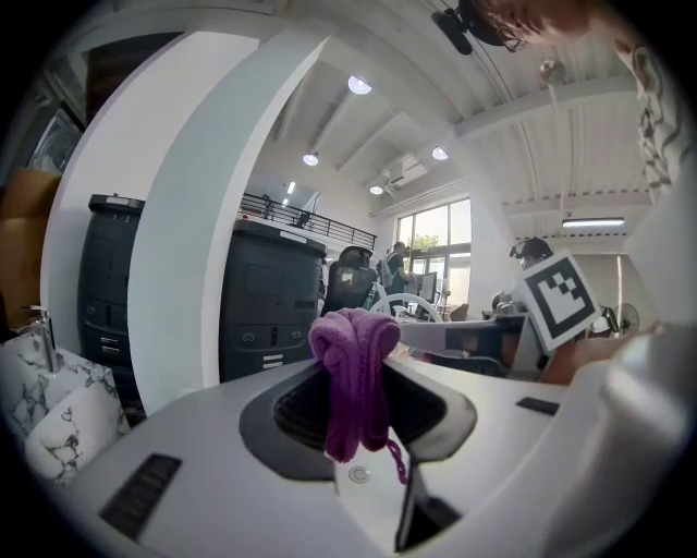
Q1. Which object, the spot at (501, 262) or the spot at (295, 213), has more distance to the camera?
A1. the spot at (295, 213)

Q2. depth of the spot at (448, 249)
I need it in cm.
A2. approx. 499.6 cm

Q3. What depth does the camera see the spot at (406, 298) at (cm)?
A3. approx. 37.0 cm

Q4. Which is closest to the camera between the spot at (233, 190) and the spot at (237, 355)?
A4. the spot at (233, 190)

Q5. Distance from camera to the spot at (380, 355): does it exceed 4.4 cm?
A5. yep

